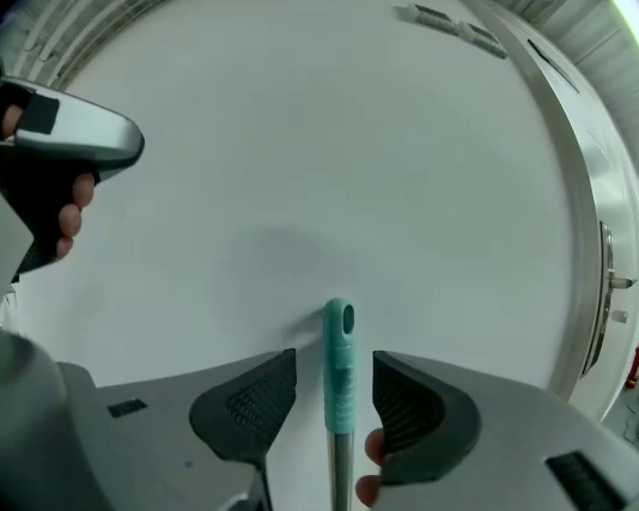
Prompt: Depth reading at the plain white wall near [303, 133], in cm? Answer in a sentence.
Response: The camera is separated from the plain white wall near [303, 133] by 14.4 cm.

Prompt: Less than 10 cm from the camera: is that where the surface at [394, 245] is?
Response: no

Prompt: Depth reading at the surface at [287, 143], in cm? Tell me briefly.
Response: The scene depth at the surface at [287, 143] is 14.4 cm.

